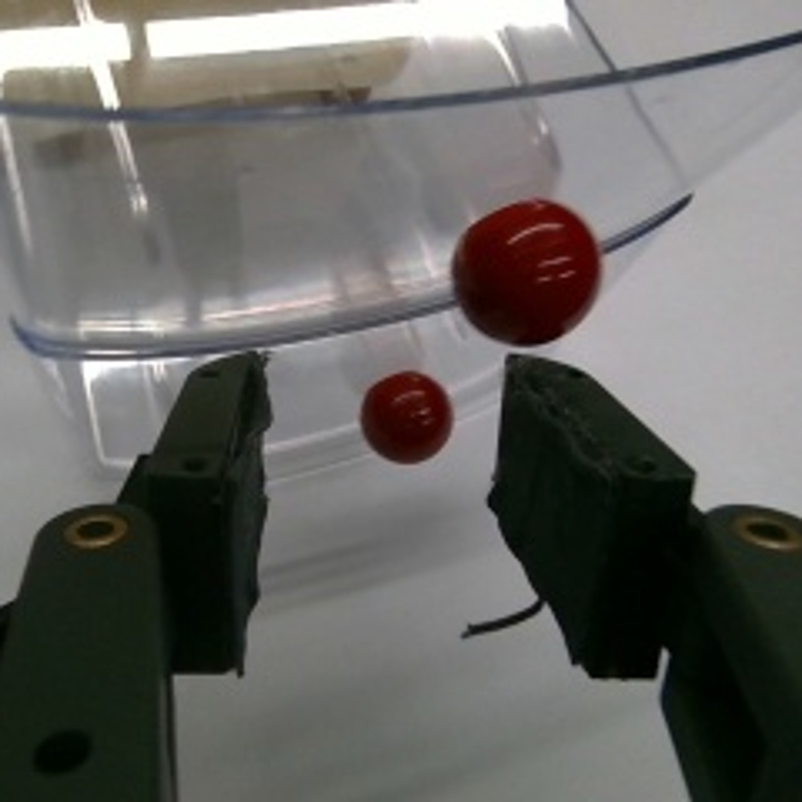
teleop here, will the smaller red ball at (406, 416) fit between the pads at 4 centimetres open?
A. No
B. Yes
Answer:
B.
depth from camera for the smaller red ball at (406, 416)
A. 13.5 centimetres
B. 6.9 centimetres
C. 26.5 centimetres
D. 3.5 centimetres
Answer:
A.
